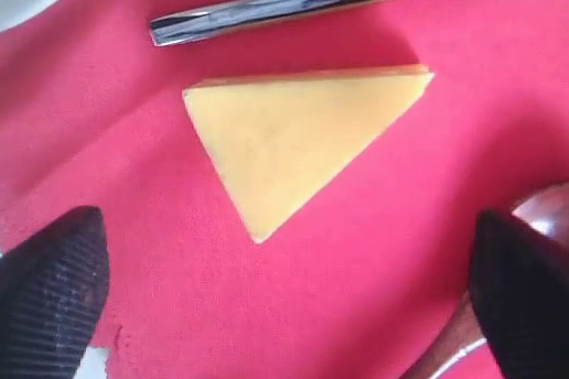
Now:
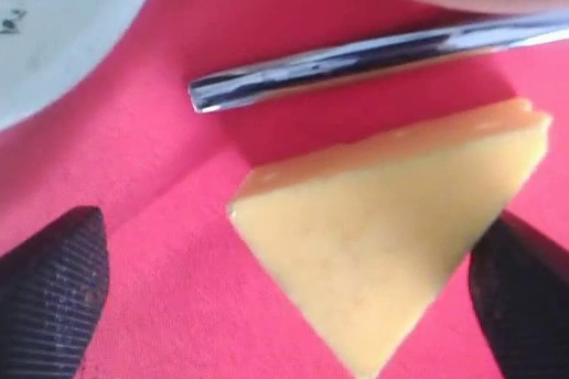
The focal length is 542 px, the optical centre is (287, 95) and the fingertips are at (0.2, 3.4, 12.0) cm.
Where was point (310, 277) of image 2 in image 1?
[236, 159]
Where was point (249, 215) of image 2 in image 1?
[201, 102]
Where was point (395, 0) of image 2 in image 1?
out of view
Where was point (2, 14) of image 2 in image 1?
out of view
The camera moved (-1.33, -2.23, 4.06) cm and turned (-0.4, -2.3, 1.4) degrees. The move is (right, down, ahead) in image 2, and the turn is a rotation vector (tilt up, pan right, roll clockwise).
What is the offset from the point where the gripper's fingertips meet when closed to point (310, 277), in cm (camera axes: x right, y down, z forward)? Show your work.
In image 1: (236, 159)
Lens distortion: small
With the camera's turn undone = (236, 159) rotated by (0.4, 2.3, -1.4) degrees = (259, 156)
Disparity in y = 156 - 277 = -121 px
Pixels from centre = 156 - 95 = 61 px
Depth = (focal length * move down - pixels from centre * move ahead) / disparity = (542 * (-2.23) - 61 * 4.06) / (-121) = (-1208.66 - 247.66) / (-121) = -1456.32 / (-121) = 12.0 cm
Right of the camera = (x - centre x) * depth / focal length = (310 - 287) * 12.0 / 542 = 0.5 cm
Down from the camera = (y - centre y) * depth / focal length = (277 - 95) * 12.0 / 542 = 4.0 cm
Offset = (right, down, depth) - fingertips = (0.5, 4.0, 12.0) - (0.2, 3.4, 12.0) = (0.3, 0.6, 0.0) cm
Between the fingers? yes
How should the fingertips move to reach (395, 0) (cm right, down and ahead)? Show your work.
In image 1: out of view, so can't triangulate
Estimated depth ~ 13.8 cm
Right of the camera = (x - centre x) * depth / focal length = (395 - 287) * 13.8 / 542 = 2.7 cm
Down from the camera = (y - centre y) * depth / focal length = (0 - 95) * 13.8 / 542 = -2.4 cm
Offset = (right, down, depth) - fingertips = (2.7, -2.4, 13.8) - (0.2, 3.4, 12.0) = (2.5, -5.8, 1.8) cm
Between the fingers? no
